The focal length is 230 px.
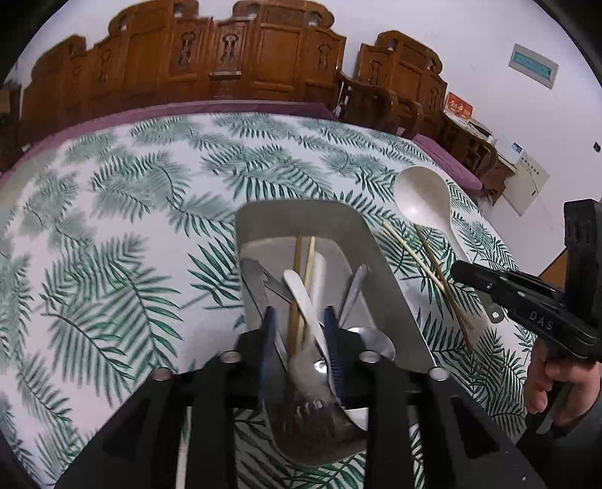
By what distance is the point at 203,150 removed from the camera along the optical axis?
0.350m

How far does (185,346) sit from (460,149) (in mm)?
1626

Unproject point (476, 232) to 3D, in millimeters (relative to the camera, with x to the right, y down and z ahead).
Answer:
(370, -50, 383)

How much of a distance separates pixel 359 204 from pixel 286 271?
7.11 inches

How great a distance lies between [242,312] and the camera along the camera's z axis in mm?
193

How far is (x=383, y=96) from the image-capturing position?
64.8 cm

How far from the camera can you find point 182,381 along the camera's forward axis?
6.6 cm

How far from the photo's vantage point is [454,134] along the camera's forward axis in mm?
1111

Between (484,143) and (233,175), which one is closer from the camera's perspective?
(233,175)

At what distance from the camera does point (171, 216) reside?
9.53 inches

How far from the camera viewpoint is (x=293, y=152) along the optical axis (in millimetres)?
396

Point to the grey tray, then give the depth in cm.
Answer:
(380, 260), 19.7 cm

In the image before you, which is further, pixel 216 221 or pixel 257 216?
pixel 216 221

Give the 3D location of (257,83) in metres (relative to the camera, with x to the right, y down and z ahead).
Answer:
(-0.218, -0.861, 0.908)

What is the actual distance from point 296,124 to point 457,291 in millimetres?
493

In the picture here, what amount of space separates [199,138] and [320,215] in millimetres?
319

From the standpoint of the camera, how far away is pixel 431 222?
0.195 metres

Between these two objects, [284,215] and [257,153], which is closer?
[284,215]
